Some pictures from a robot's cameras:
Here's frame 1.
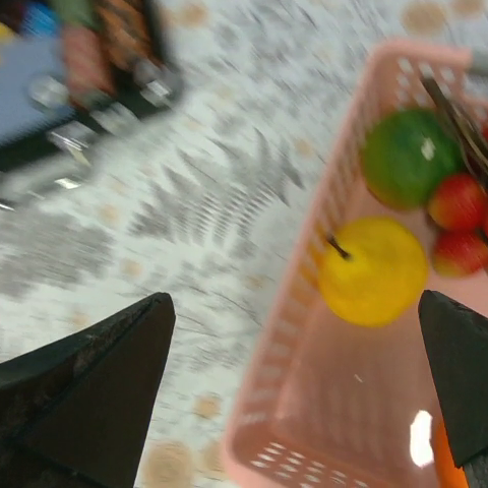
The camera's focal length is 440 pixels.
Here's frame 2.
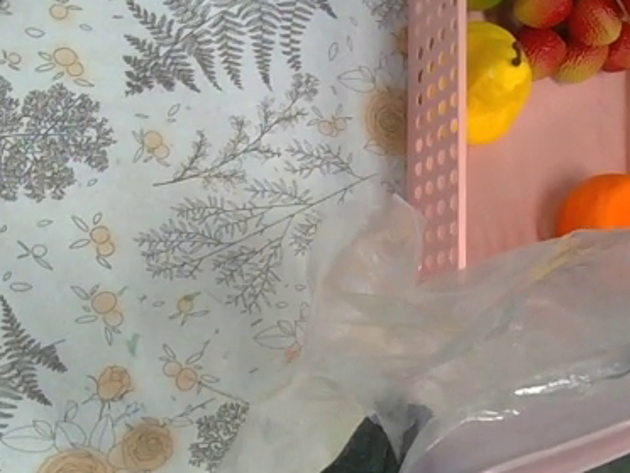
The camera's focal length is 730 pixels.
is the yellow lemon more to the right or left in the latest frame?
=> right
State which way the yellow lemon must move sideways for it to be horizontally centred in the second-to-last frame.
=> left
